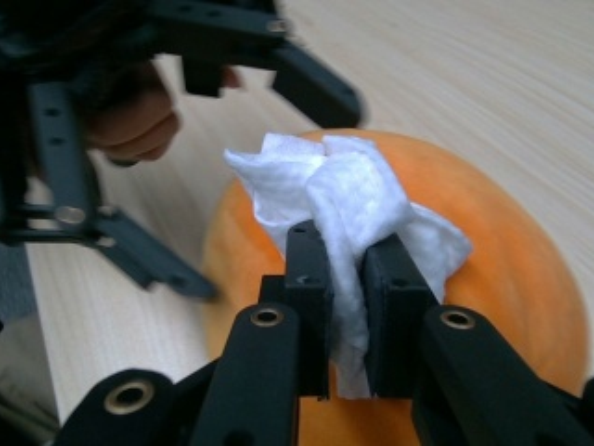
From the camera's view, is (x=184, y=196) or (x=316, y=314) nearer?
(x=316, y=314)

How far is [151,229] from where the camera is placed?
0.828 feet

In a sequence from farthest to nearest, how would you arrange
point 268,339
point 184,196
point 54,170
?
point 184,196 > point 54,170 > point 268,339

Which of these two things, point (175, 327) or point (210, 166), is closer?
point (175, 327)

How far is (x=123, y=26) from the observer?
14.5cm

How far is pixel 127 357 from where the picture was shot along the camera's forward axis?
20.2 centimetres

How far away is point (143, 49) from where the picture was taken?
147 millimetres

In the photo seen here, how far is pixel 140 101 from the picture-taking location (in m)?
0.165

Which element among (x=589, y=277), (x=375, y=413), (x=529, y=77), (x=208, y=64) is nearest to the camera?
(x=375, y=413)

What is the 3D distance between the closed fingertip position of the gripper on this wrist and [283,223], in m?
0.018

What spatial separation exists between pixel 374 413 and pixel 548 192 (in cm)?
20.4

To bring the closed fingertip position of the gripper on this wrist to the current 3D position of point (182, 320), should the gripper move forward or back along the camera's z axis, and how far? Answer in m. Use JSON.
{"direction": "forward", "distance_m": 0.098}

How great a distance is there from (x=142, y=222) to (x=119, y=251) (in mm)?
148

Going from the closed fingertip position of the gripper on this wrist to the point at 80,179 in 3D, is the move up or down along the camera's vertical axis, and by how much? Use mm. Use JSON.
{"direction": "up", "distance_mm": 19}

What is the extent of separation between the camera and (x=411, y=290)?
7.1 cm

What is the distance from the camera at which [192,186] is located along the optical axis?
0.891 ft

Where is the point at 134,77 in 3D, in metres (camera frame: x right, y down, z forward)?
(-0.066, -0.059, 0.164)

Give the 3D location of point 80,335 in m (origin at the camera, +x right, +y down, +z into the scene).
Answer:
(-0.114, 0.059, 0.212)

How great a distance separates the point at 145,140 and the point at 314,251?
0.127 meters

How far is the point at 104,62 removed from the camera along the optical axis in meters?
0.145

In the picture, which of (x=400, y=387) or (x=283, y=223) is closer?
(x=400, y=387)

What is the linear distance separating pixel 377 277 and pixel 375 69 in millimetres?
292

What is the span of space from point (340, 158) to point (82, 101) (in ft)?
0.316

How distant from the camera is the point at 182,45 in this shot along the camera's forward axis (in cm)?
15.0

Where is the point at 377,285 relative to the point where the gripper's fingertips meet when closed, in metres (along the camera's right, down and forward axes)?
(0.006, 0.005, -0.036)

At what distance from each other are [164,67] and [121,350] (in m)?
0.261

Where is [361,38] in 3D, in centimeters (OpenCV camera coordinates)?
(5.8, -16.7, 36.3)
